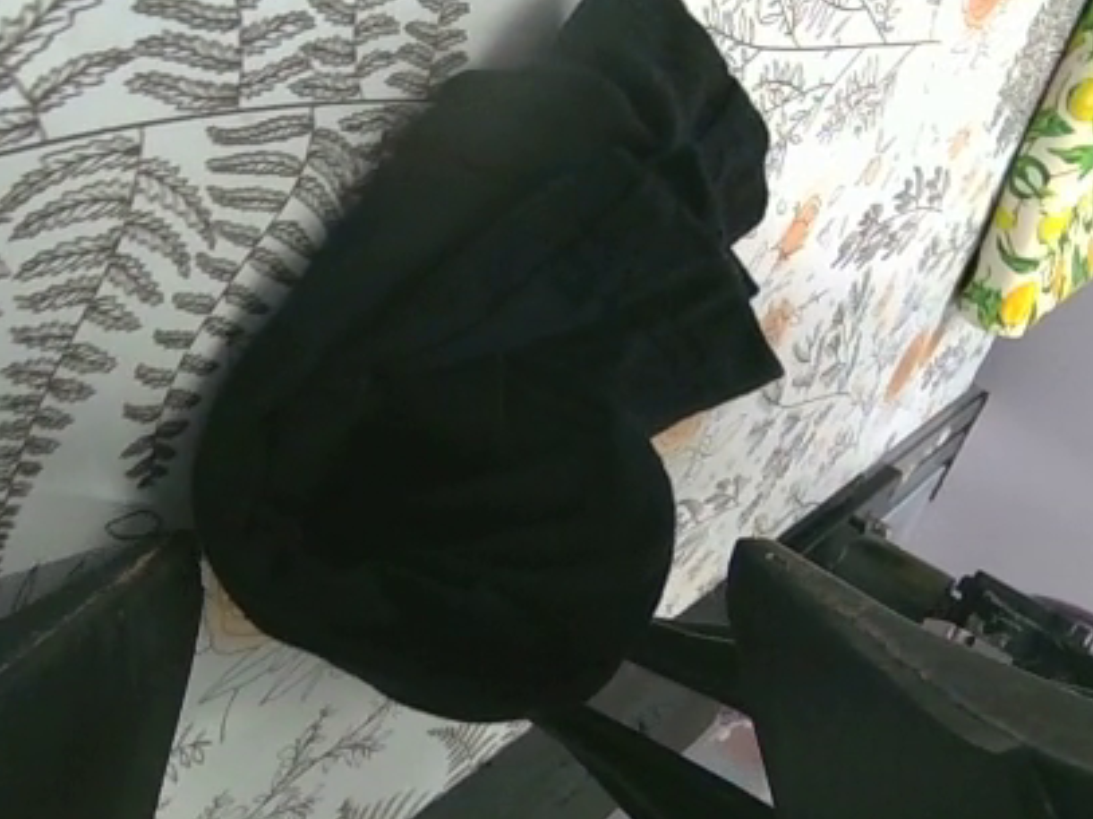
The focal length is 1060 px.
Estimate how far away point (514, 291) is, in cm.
14.0
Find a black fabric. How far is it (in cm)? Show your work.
Location: (433, 508)
Edges: (327, 659), (727, 74)
Apparent size = sqrt((727 - 327)**2 + (659 - 74)**2) = 709 px
Physical size ~ 10.4 cm
Distance = focal length * physical size / apparent size = 1060 * 10.4 / 709 = 15.5 cm
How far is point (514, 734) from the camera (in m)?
0.307
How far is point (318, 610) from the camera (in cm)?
14.2
